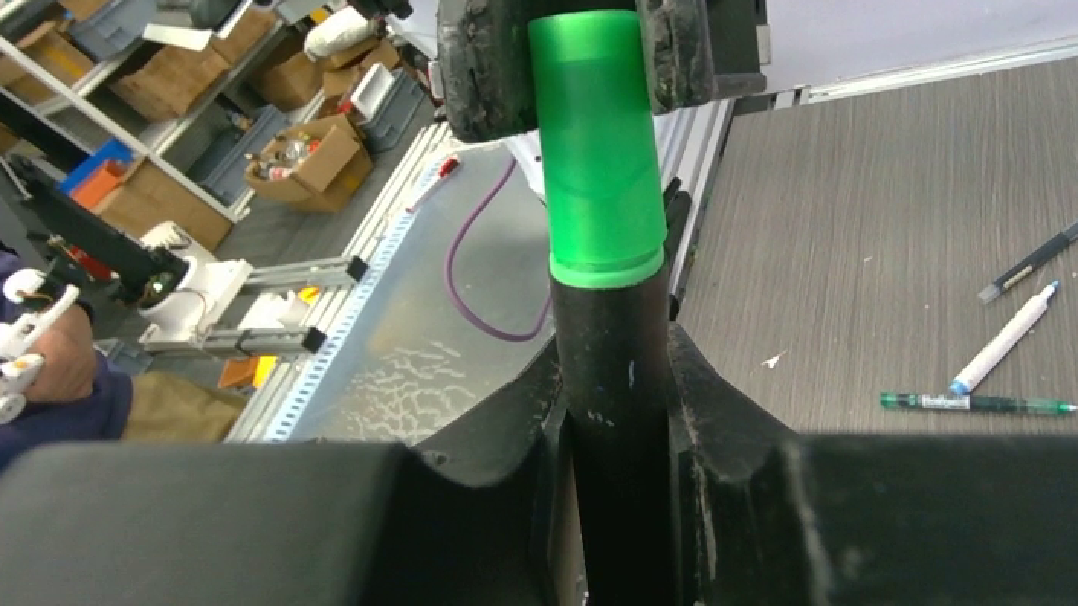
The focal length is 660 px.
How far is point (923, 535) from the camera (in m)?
0.03
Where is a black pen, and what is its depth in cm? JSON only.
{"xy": [1065, 238], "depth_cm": 48.8}
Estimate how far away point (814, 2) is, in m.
0.72
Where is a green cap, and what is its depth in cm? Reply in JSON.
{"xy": [588, 49], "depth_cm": 7.8}
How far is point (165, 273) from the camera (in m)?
0.98
